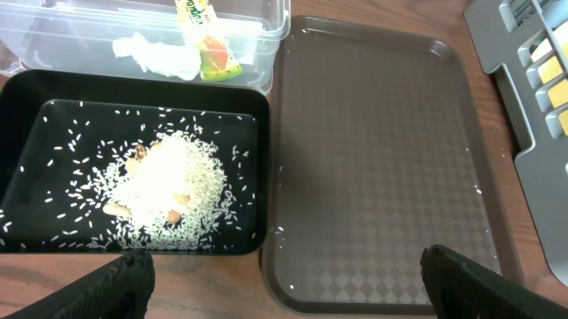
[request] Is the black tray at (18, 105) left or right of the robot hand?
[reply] Left.
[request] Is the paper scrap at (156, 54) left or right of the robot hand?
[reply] Left.
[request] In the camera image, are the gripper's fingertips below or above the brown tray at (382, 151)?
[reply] Below.
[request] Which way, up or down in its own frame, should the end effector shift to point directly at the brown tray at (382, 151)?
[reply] Down.
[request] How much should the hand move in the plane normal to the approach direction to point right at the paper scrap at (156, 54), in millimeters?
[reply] Left 150 millimeters; up 36 millimeters.
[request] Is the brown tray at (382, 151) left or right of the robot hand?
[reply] Right.
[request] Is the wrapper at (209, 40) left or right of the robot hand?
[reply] Left.
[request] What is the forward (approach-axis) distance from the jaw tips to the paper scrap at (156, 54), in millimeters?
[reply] 281 millimeters.
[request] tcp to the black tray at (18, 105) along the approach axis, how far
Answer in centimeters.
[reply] 22.4 centimeters.
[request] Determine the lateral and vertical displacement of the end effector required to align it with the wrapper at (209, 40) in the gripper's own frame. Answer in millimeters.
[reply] Left 84 millimeters; up 52 millimeters.
